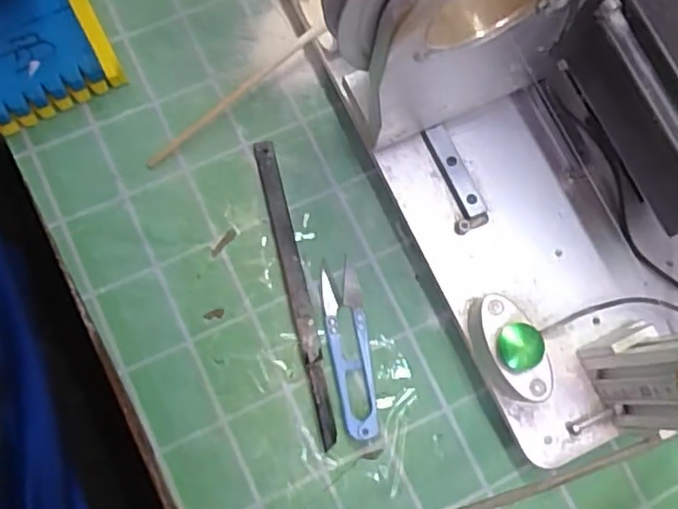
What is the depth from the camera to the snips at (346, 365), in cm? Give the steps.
Opposite edges: (345, 260), (369, 440)
True size parallel to the image plane ≈ 10.3 cm
Apparent size = sqrt((369 - 345)^2 + (440 - 260)^2) = 182 px
Focal length ≈ 640 px
Depth = focal length * true size / apparent size = 640 * 10.3 / 182 = 36.2 cm
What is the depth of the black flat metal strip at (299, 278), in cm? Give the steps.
Opposite edges: (261, 141), (332, 446)
True size parallel to the image plane ≈ 18.0 cm
Apparent size = sqrt((332 - 261)^2 + (446 - 141)^2) = 313 px
Depth = focal length * true size / apparent size = 640 * 18.0 / 313 = 36.8 cm
